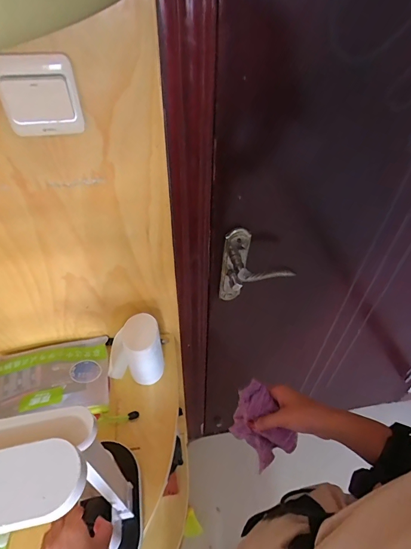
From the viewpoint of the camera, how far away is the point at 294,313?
140.6 cm

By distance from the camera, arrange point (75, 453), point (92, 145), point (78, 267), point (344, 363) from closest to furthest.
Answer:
point (75, 453) < point (92, 145) < point (78, 267) < point (344, 363)

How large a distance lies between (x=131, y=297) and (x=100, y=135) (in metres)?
0.329

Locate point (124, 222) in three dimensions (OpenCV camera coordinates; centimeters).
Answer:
(-13.1, -8.5, 54.9)

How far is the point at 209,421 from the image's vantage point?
1331mm

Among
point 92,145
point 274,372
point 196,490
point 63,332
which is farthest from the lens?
point 274,372

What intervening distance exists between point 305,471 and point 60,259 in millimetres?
1182

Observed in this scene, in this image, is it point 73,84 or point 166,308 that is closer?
point 73,84

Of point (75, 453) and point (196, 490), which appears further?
point (196, 490)

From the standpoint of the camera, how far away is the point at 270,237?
121.7 centimetres

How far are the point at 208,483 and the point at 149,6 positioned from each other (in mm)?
1342

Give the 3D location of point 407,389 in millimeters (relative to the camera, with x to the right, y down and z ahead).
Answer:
(767, 435, 1288)

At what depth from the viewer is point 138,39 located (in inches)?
14.54

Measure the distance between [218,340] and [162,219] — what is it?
1027 millimetres

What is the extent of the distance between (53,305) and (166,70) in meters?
0.460

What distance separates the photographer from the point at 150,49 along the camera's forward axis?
37.8cm

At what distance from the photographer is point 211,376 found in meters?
1.545

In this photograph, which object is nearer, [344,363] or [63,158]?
[63,158]

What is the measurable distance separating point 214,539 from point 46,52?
1.380m

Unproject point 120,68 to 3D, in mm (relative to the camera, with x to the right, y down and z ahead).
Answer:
(-97, -236, 389)

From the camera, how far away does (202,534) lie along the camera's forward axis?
3.712 feet

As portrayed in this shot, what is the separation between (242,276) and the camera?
631 mm

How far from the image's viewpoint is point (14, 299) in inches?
24.37
